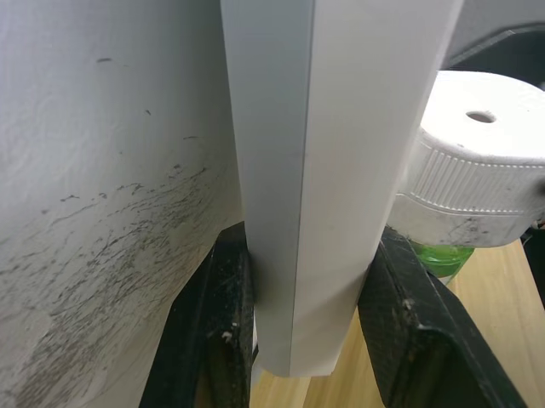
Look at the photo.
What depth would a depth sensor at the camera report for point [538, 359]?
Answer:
Looks like 32.7 cm.
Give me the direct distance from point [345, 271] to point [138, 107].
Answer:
About 5.5 cm, straight-line.
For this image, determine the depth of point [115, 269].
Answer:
That's 8.3 cm.
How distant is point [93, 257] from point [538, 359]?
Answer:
About 42.3 cm.
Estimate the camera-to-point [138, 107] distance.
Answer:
About 6.9 cm from the camera.
